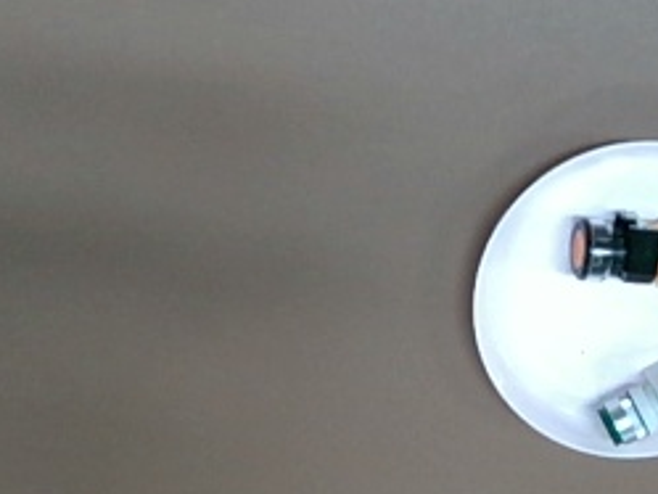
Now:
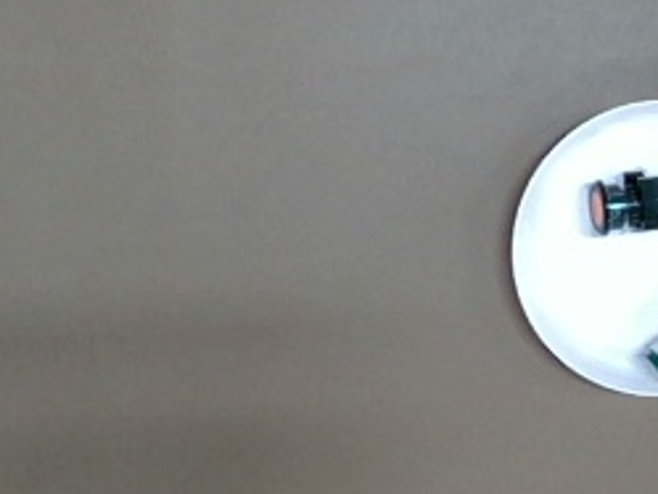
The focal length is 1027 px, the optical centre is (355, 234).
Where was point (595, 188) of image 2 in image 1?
[581, 226]
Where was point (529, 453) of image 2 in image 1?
[454, 485]
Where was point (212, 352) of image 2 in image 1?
[131, 324]
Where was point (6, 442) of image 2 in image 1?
out of view
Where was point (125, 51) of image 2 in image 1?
out of view
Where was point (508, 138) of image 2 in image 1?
[496, 151]
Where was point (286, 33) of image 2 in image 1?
out of view
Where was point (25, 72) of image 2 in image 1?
out of view
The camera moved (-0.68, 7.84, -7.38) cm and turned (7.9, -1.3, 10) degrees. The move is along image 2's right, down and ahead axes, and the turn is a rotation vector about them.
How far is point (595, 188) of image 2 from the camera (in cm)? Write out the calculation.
Same point in image 1: (581, 226)
Lens distortion: small
Without the rotation = (581, 226) rotated by (-7.9, 1.3, -10) degrees = (614, 326)
Parallax in y = 326 - 188 = 138 px
Pixels from centre = 326 - 234 = 92 px
Depth = (focal length * move down - pixels from centre * move ahead) / parallax = (1027 * 7.84 - 92 * (-7.38)) / 138 = (8051.68 - (-678.96)) / 138 = 8730.64 / 138 = 63.3 cm
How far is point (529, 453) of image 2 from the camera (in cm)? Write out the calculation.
Same point in image 1: (454, 485)
Lens distortion: small
Without the rotation = (454, 485) rotated by (-7.9, 1.3, -10) degrees = (539, 617)
Parallax in y = 617 - 453 = 164 px
Pixels from centre = 617 - 234 = 383 px
Depth = (focal length * move down - pixels from centre * move ahead) / parallax = (1027 * 7.84 - 383 * (-7.38)) / 164 = (8051.68 - (-2826.54)) / 164 = 10878.22 / 164 = 66.3 cm
